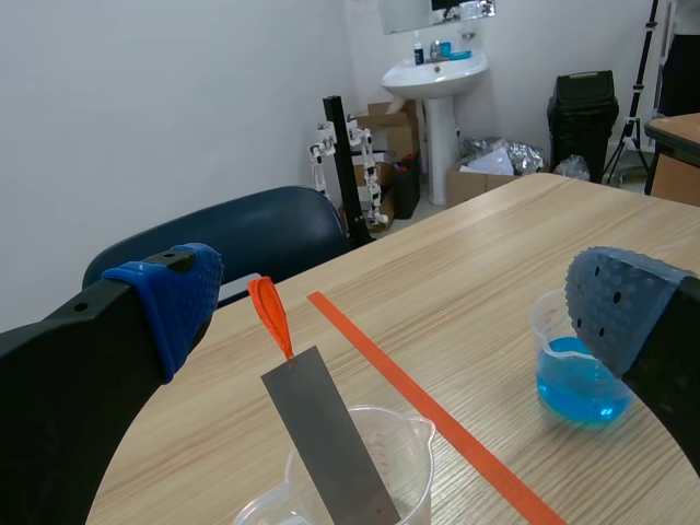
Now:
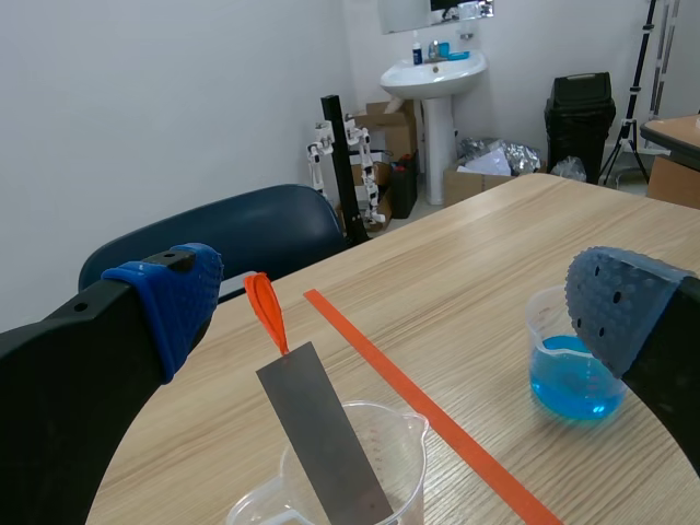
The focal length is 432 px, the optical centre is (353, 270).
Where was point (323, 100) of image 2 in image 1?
[325, 100]
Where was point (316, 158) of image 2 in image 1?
[318, 158]
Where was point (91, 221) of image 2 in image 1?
[94, 224]
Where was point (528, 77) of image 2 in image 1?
[531, 76]
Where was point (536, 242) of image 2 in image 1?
[541, 242]
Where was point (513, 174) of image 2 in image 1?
[516, 174]
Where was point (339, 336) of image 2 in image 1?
[343, 338]
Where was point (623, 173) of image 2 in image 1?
[627, 171]
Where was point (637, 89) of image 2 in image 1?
[640, 86]
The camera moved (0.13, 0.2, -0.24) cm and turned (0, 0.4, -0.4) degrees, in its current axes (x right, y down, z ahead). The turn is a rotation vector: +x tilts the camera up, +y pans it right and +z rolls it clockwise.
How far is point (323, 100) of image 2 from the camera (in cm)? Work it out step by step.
In image 1: (325, 100)
Lens distortion: small
With the camera's turn undone = (325, 100) rotated by (0, -0.4, 0.4) degrees = (323, 100)
Disparity in x = 323 - 323 = 0 px, too small to triangulate
Depth by eye ~ 183.0 cm
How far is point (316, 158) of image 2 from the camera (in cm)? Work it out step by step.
In image 1: (318, 158)
Lens distortion: small
With the camera's turn undone = (318, 158) rotated by (0, -0.4, 0.4) degrees = (316, 158)
Disparity in x = 316 - 316 = 0 px, too small to triangulate
Depth by eye ~ 187.0 cm
